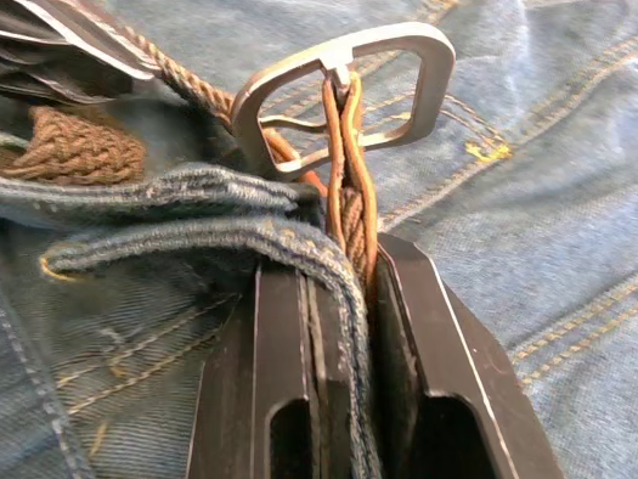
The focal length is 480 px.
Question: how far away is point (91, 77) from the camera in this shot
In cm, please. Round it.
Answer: ~12 centimetres

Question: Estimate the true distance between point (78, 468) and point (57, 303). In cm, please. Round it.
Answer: ~3 centimetres

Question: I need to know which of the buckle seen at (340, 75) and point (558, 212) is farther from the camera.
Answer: Point (558, 212)

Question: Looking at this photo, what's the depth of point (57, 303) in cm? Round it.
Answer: ~10 centimetres

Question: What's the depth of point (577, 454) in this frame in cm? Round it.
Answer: ~9 centimetres

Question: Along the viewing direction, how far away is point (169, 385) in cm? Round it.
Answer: ~9 centimetres

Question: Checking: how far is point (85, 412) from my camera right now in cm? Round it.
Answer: ~8 centimetres

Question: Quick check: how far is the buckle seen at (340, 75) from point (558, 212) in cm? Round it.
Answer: ~8 centimetres

